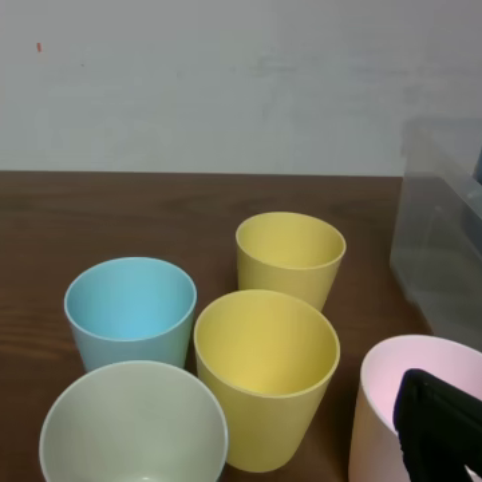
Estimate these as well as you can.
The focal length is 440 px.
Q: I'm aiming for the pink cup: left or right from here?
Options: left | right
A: right
